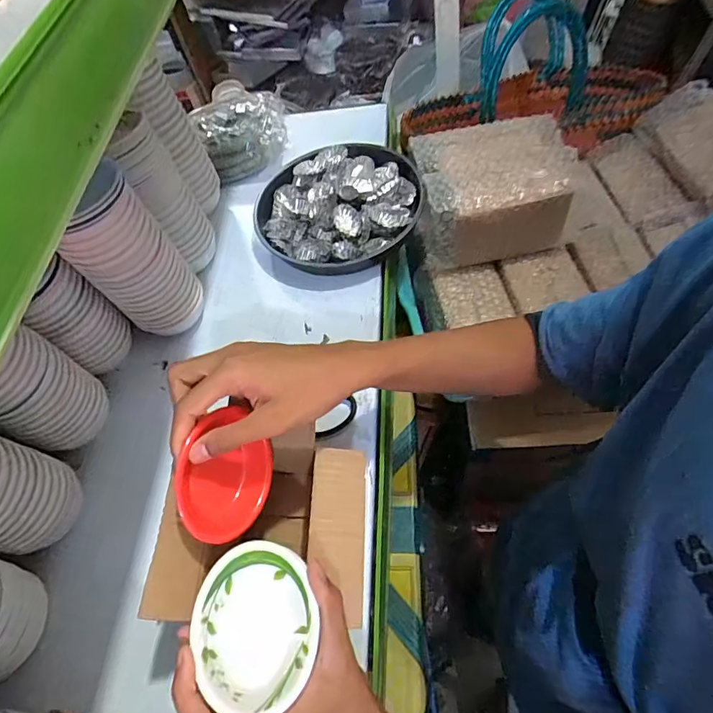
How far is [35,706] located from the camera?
1.219 ft

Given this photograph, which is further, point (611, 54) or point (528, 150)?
point (611, 54)

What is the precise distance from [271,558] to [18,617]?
0.243m

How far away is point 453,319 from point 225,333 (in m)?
0.274

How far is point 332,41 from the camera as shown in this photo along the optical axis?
1920 millimetres

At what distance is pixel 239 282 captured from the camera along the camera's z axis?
59.6cm

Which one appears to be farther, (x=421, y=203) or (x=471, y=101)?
(x=471, y=101)

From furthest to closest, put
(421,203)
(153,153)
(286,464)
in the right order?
(421,203)
(153,153)
(286,464)

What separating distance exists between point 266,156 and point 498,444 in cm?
53.6

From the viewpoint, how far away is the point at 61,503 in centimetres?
42.0

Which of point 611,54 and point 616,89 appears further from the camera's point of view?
point 611,54

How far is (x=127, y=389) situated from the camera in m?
0.542

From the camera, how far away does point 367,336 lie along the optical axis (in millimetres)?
535

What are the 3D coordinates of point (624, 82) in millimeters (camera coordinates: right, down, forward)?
(442, -452, 786)

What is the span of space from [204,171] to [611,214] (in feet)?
1.759

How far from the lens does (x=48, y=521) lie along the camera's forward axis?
1.346 ft

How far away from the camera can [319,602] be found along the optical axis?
30.0cm

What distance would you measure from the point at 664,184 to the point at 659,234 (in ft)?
0.290

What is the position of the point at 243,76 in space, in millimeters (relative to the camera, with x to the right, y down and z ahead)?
(-528, -1310, 2196)

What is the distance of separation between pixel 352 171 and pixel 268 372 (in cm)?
38.9

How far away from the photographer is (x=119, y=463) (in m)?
0.521

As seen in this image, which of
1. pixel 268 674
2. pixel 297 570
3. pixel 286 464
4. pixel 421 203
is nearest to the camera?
pixel 268 674

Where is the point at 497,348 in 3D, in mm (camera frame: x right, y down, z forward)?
(127, -7, 423)
